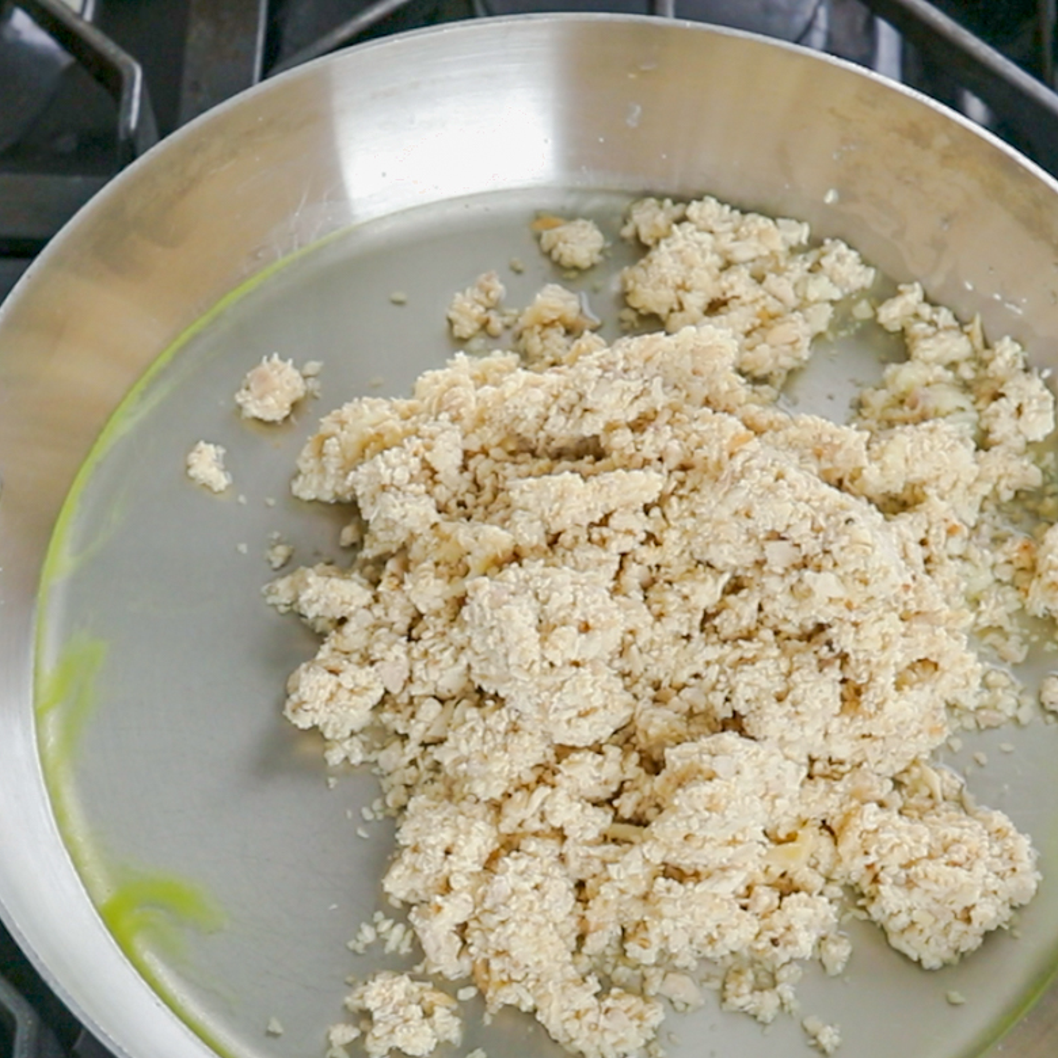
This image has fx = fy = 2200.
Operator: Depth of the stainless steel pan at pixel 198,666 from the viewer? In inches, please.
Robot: About 23.6 inches from the camera.
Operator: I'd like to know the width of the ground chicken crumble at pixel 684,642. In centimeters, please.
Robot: Around 21.7 centimeters, I'd say.
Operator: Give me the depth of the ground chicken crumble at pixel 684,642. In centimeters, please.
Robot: Its depth is about 57.2 centimeters.
